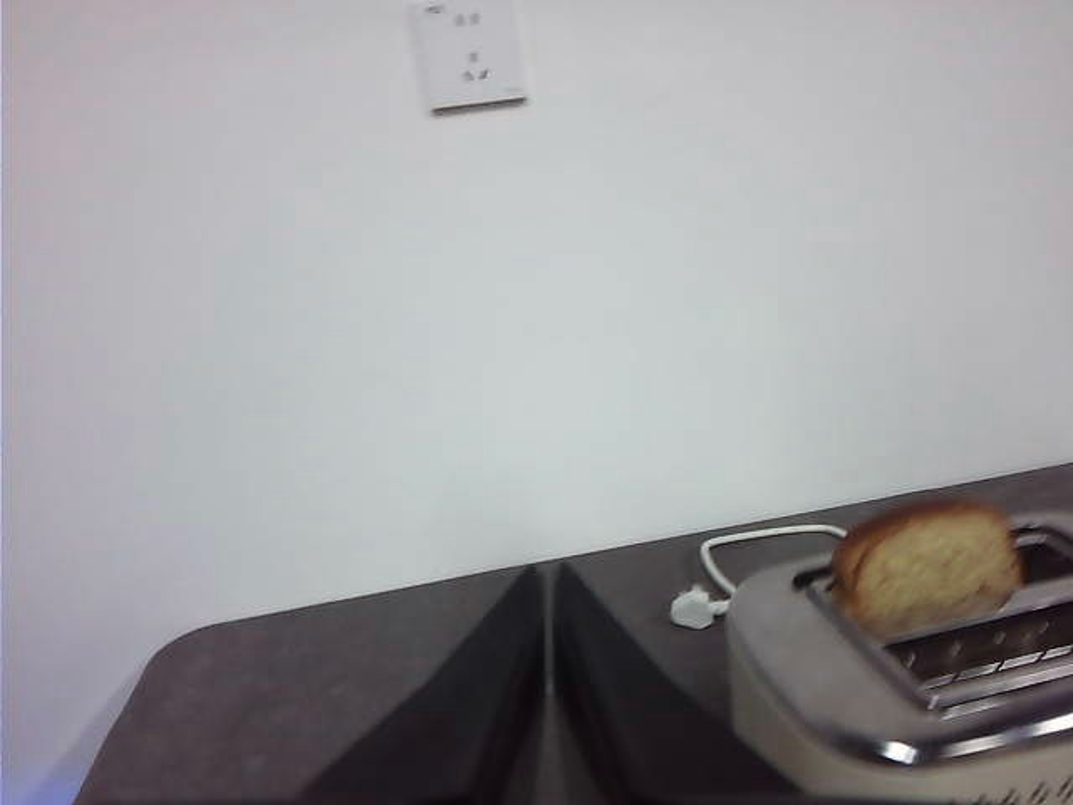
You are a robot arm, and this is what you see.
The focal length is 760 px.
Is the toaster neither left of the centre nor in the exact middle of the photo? Yes.
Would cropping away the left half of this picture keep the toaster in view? Yes.
